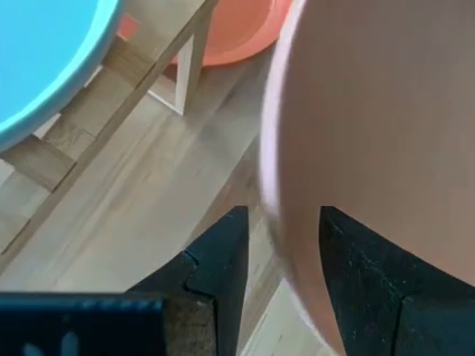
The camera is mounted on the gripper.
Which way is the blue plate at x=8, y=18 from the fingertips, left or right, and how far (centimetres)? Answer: 10.5cm to the left
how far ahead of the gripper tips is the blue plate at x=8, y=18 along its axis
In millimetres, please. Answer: 51mm
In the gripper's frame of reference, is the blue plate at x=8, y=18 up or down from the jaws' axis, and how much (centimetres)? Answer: 5.9cm up
